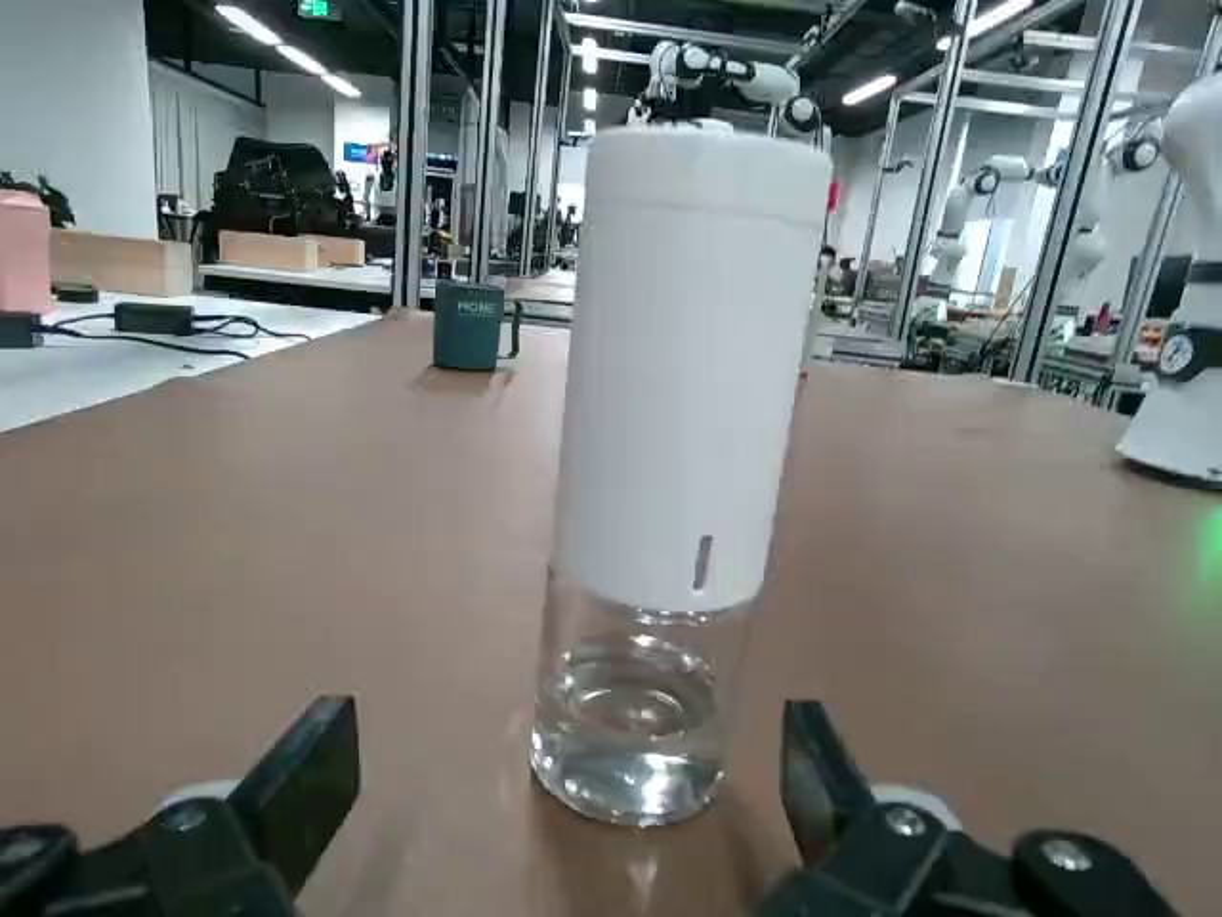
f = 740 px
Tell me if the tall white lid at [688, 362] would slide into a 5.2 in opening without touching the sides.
yes

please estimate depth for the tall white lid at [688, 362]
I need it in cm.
17.3 cm

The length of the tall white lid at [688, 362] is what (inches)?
4.4 in

